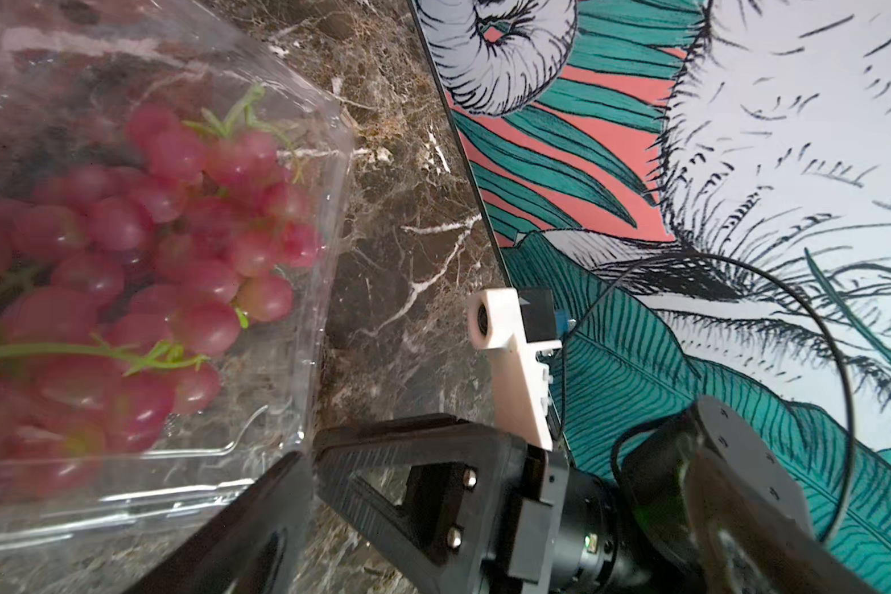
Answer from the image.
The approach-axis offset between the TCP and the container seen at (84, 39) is 5.2 inches.
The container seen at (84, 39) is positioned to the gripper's left.
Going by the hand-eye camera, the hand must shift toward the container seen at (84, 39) up.
